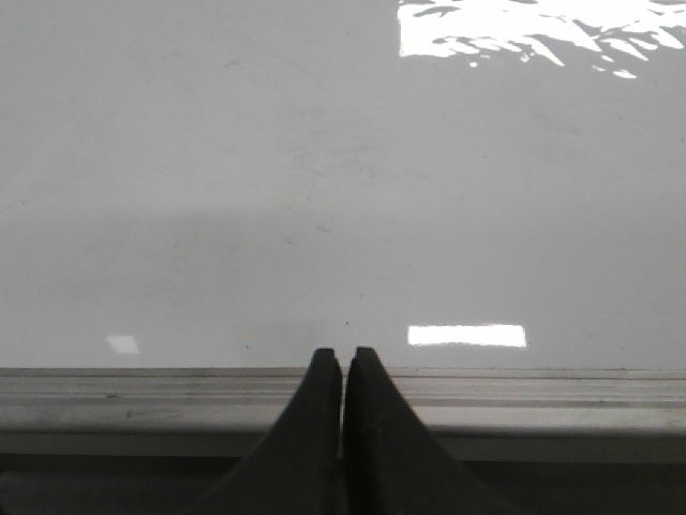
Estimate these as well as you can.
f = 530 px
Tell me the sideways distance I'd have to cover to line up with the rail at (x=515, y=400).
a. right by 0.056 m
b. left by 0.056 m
a
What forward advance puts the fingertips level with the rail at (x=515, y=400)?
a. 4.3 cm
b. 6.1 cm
a
